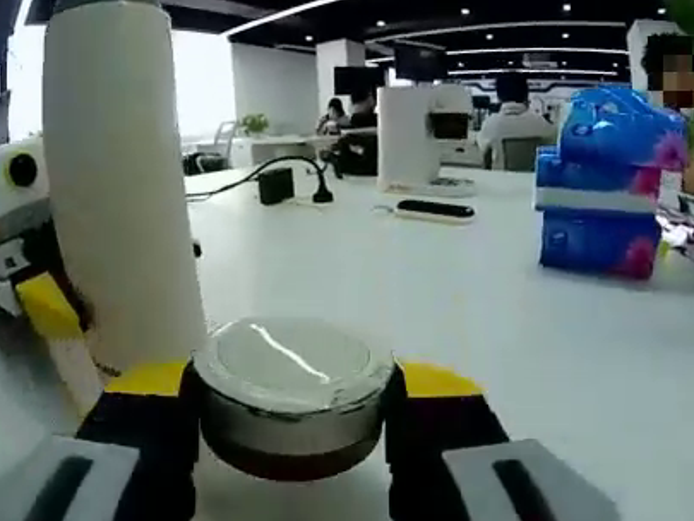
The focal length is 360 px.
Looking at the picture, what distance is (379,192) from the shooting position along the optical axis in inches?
28.52

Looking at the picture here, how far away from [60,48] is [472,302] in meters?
0.305

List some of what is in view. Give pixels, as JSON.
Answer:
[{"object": "white table", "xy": [612, 350]}, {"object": "blue tissue packs", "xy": [604, 187]}]

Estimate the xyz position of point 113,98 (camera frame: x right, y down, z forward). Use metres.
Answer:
(-0.083, -0.057, 0.100)

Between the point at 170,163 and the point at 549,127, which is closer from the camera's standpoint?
the point at 170,163

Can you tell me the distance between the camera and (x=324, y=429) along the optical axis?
8.7 centimetres

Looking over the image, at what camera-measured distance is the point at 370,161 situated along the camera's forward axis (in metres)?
0.949

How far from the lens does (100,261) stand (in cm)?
11.8

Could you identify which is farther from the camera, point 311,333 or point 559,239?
point 559,239

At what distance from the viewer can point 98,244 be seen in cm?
11.5

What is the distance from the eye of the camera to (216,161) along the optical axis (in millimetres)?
3007

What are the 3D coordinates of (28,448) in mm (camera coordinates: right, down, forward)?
(-147, 104, 107)

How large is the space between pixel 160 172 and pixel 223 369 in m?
0.081

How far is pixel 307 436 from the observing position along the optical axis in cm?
8.6

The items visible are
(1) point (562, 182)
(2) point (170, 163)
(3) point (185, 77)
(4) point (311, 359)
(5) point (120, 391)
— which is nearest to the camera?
(5) point (120, 391)

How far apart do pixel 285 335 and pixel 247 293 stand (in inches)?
7.74

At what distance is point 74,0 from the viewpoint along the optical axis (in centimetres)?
7.9

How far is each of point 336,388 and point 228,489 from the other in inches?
3.17
